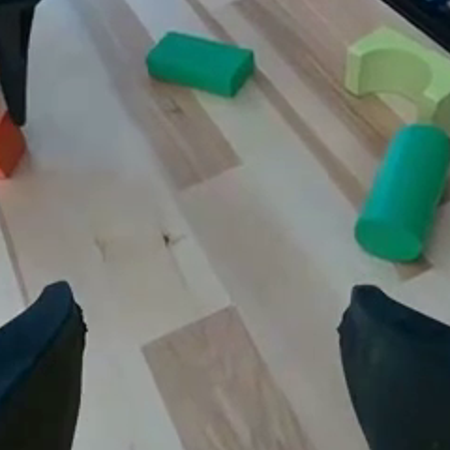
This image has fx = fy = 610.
Query: Sliding the small green block near <201, 60> straight sideways in the image until it meets the green cylinder near <405, 190>, which direction would it travel: right or left?
A) left
B) right
Result: B) right
Query: To widen the gap between the green cylinder near <405, 190> and the small green block near <201, 60> by moving only the green cylinder near <405, 190>, should it be shoved right or left in the image?
A) left
B) right
Result: B) right
